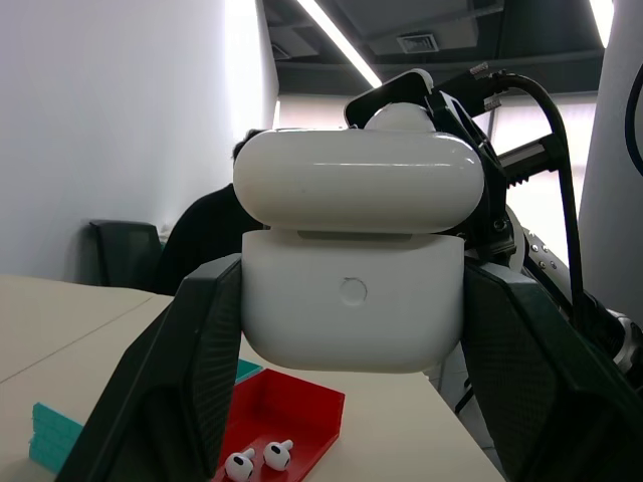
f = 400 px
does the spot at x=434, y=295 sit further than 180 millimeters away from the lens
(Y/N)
N
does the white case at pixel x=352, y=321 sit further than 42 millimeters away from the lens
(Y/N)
Y
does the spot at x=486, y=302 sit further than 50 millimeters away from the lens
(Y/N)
Y
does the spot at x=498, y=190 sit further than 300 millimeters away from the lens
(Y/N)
N
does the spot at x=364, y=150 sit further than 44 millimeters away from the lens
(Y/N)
Y
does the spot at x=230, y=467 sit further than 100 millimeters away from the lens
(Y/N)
Y
